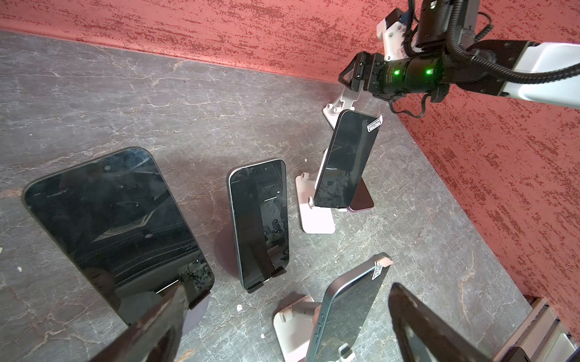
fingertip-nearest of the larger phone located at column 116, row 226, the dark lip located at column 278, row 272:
The larger phone.
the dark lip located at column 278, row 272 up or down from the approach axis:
Down.
